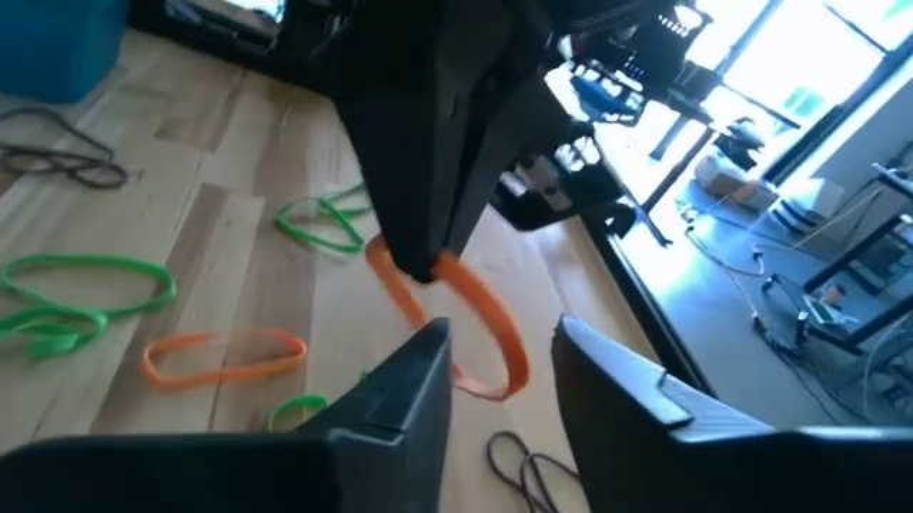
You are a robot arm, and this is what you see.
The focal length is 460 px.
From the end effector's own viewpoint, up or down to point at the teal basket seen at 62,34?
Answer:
Aiming the end effector at the teal basket seen at 62,34 requires, in the camera image, a move up.
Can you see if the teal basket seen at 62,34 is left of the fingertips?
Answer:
Yes.
